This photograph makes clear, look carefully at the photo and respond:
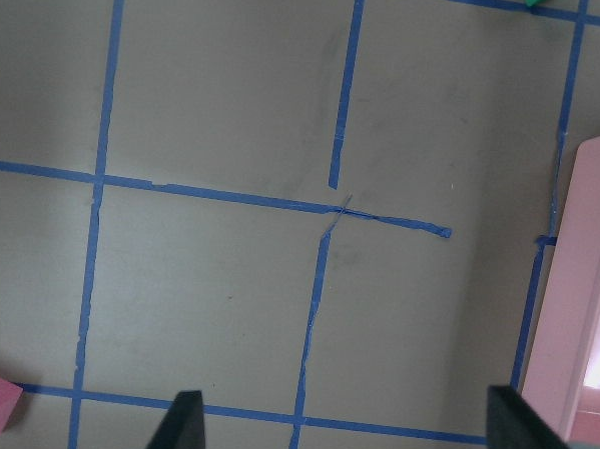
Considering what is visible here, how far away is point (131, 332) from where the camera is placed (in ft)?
1.66

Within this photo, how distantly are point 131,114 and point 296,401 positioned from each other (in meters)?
0.36

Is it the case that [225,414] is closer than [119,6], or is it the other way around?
[119,6]

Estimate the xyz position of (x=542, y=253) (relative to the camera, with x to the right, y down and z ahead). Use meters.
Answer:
(0.266, 0.032, 0.506)

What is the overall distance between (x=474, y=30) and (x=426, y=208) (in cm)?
19.2

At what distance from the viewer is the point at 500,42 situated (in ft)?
1.60

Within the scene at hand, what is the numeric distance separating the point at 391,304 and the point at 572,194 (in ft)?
0.74

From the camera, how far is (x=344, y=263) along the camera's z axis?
19.79 inches

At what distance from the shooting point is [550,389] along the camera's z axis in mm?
462

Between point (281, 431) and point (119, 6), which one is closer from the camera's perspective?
point (119, 6)

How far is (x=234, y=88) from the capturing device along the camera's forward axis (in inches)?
19.15

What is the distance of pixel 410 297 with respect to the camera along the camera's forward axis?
1.663 feet

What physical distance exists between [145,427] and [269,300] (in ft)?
0.65

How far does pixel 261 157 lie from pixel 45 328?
298mm

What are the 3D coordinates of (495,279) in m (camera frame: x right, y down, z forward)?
(0.215, 0.061, 0.507)

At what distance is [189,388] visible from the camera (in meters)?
0.51

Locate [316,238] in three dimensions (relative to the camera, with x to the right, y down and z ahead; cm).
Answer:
(1.7, 1.5, 50.0)

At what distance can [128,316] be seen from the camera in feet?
1.65

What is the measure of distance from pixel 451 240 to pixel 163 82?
347 millimetres

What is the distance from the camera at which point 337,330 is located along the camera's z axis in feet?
1.67
